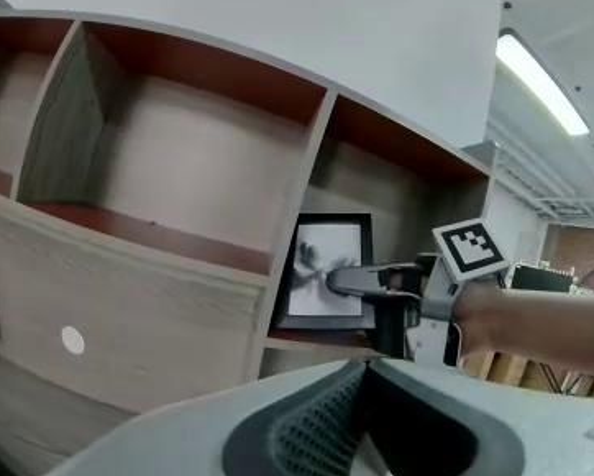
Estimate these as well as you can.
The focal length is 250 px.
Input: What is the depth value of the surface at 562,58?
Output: Looks like 944 mm.
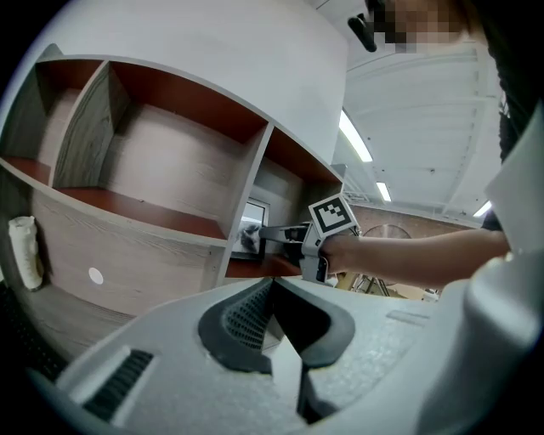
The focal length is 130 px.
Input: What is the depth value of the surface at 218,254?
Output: Looks like 208 mm.
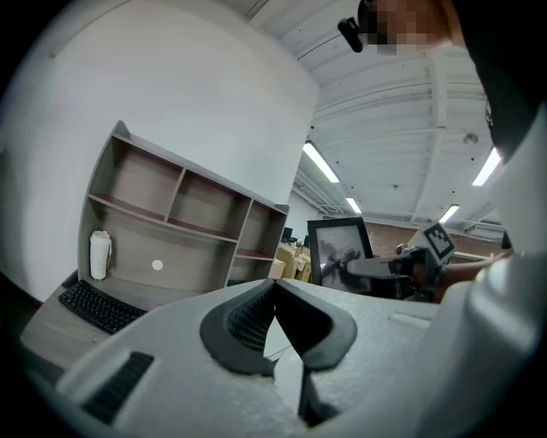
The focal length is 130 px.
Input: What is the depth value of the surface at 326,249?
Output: Looks like 210 mm.
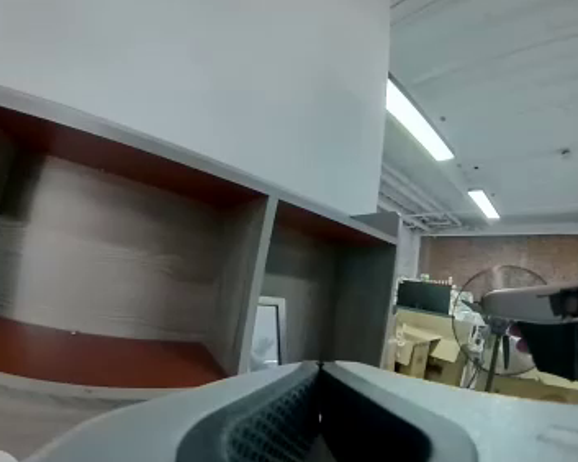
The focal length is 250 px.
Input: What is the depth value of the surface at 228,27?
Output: Looks like 370 mm.
